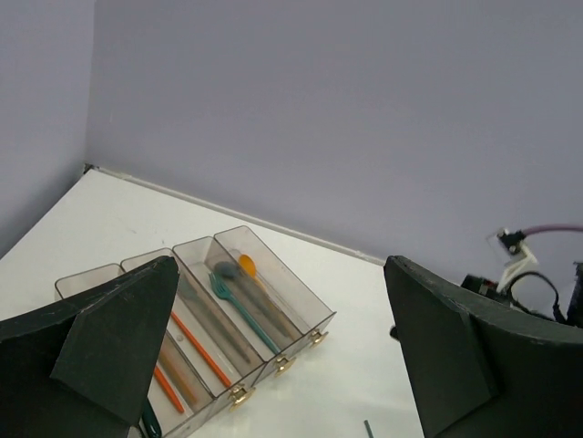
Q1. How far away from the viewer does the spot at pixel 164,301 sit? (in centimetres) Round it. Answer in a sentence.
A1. The camera sees the spot at pixel 164,301 at a depth of 14 centimetres.

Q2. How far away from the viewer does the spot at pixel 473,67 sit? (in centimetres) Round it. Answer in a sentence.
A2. The camera sees the spot at pixel 473,67 at a depth of 60 centimetres.

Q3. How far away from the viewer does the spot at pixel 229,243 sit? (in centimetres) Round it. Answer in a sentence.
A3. The camera sees the spot at pixel 229,243 at a depth of 64 centimetres.

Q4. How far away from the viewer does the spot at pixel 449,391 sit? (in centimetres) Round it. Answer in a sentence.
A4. The camera sees the spot at pixel 449,391 at a depth of 9 centimetres.

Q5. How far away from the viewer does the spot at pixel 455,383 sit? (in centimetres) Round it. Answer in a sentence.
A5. The camera sees the spot at pixel 455,383 at a depth of 9 centimetres.

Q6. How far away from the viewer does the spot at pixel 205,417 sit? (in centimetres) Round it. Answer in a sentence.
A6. The camera sees the spot at pixel 205,417 at a depth of 40 centimetres.

